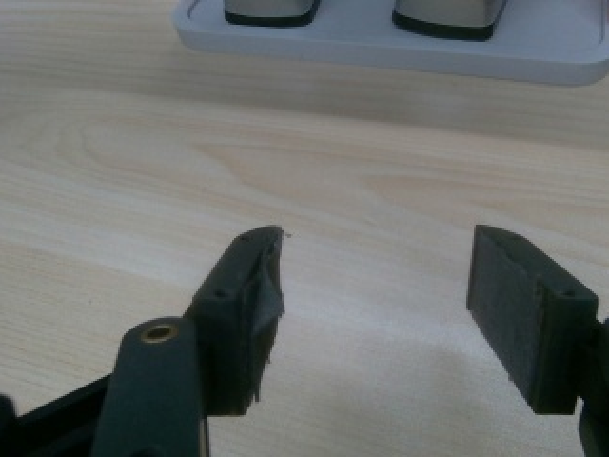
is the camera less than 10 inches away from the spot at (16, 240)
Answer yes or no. Yes.
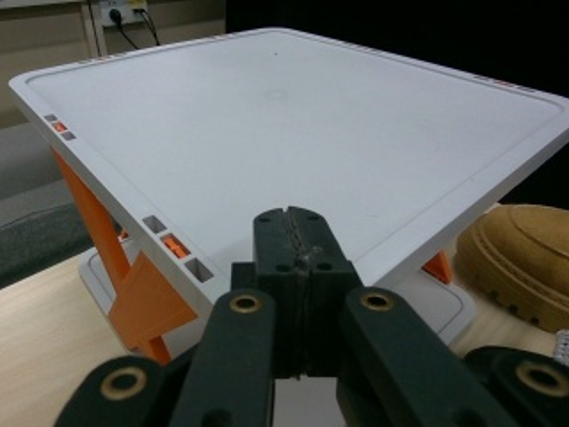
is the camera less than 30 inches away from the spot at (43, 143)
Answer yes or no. No.
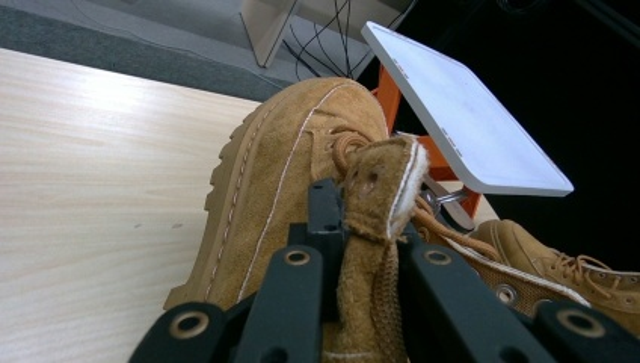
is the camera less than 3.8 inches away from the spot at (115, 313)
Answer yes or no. No.
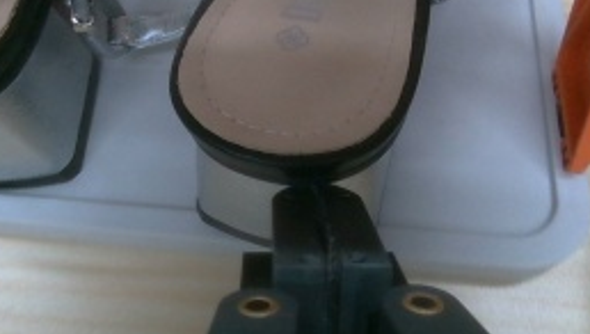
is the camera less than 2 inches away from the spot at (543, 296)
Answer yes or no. No.
